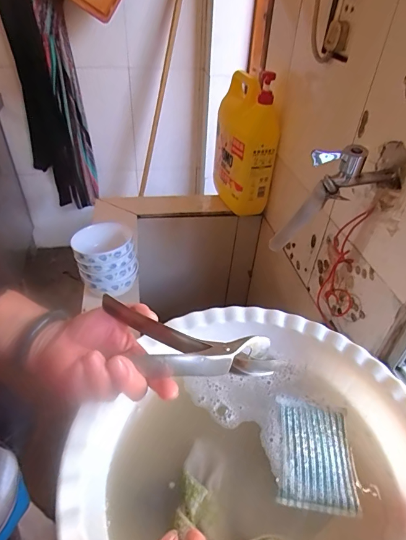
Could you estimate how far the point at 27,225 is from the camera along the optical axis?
1.844 metres

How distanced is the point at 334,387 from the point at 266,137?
554 mm

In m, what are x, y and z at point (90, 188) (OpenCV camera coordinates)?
(-0.540, -0.389, 1.719)

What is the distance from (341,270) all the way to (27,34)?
4.756 feet

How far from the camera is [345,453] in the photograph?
423 millimetres

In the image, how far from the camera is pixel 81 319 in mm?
342

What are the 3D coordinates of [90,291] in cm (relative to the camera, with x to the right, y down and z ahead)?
(-21.2, 4.0, 67.5)

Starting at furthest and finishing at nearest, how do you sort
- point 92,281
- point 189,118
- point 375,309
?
1. point 189,118
2. point 92,281
3. point 375,309

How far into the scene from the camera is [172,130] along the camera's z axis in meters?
1.732

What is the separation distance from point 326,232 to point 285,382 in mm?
308

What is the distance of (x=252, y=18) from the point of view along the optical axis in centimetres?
126.5

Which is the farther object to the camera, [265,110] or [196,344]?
[265,110]

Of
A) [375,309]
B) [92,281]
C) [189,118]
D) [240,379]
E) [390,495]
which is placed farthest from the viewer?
[189,118]

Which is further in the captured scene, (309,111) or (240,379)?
(309,111)

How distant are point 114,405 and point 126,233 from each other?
1.168ft

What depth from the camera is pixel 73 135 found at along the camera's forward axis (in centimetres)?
156.1

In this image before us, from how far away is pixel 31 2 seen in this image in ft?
4.182

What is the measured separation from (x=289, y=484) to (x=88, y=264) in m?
0.437

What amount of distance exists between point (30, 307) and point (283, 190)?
0.705m

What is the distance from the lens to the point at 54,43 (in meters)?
1.358

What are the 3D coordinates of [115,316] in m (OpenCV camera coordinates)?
(-0.082, 0.044, 0.338)

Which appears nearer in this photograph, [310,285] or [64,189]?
[310,285]

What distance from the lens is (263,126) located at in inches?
31.16
